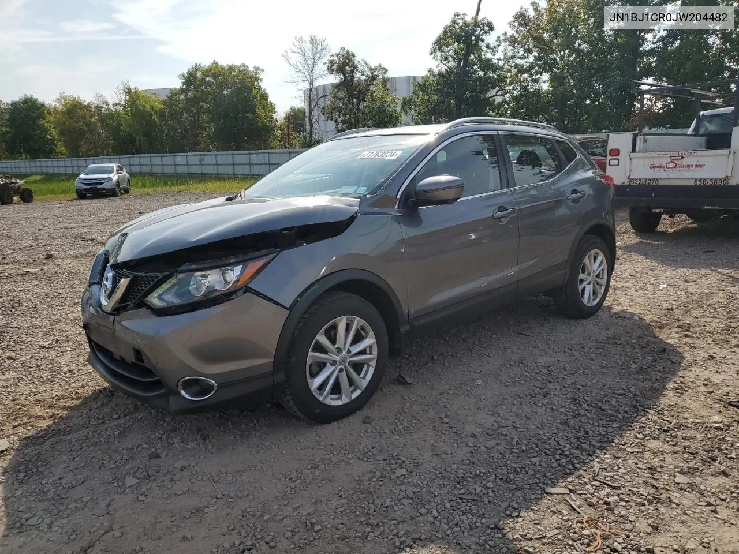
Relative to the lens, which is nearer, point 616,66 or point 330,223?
point 330,223

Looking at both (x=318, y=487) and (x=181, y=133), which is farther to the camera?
(x=181, y=133)

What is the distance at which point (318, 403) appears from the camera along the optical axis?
3174 millimetres

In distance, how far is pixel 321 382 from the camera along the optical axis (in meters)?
3.18

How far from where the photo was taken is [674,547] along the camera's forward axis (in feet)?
7.50

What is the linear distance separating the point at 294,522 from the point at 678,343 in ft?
11.4

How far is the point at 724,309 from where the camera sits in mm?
5309

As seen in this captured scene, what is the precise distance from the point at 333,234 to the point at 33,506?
6.51 ft

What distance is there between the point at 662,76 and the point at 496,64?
7101 mm

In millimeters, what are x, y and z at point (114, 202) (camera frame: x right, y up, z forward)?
(-9599, 2809, 21375)

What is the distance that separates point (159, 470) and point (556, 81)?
3078cm

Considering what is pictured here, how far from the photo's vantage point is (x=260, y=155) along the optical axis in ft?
107

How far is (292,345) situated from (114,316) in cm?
96

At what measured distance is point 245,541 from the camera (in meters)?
2.40

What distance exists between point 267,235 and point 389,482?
139 cm

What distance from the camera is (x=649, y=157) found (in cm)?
894

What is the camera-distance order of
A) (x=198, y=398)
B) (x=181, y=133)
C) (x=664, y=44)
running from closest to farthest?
(x=198, y=398) < (x=664, y=44) < (x=181, y=133)

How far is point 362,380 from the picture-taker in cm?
338

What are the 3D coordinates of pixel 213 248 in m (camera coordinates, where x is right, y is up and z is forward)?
(-0.79, 0.14, 2.88)

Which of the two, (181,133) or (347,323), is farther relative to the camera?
(181,133)

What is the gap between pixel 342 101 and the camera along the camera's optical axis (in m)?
31.0

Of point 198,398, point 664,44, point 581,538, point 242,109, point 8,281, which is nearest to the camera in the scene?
point 581,538

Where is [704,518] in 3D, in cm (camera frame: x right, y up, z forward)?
(145, -104, 246)
